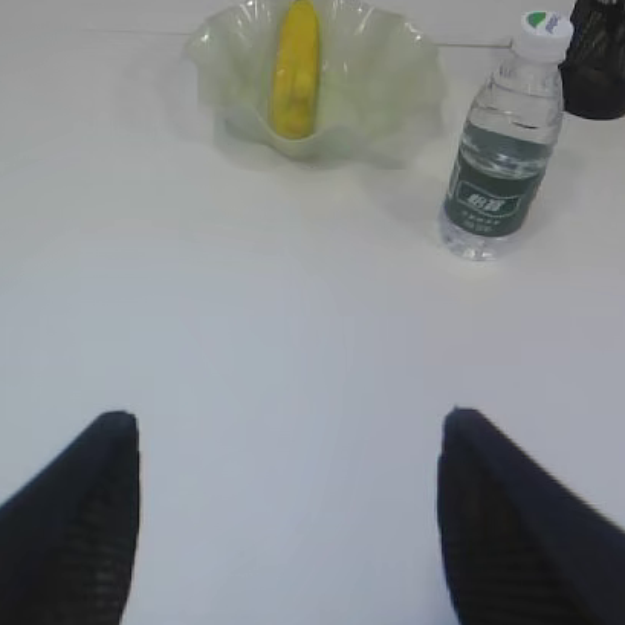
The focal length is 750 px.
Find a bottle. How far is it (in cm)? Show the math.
Location: (512, 127)
Opposite edges: (463, 257), (555, 12)
Apparent span = √((555 - 463)² + (257 - 12)²) = 262 px
Physical span ≈ 17.8 cm
Distance = focal length · physical span / apparent span = 750 · 17.8 / 262 = 51.0 cm
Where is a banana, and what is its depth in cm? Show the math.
Location: (298, 51)
Opposite edges: (276, 66), (318, 70)
Apparent span = √((318 - 276)² + (70 - 66)²) = 42 px
Physical span ≈ 3.8 cm
Distance = focal length · physical span / apparent span = 750 · 3.8 / 42 = 67.9 cm
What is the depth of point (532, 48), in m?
0.439
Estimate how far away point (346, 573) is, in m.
0.394
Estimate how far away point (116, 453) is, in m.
0.103
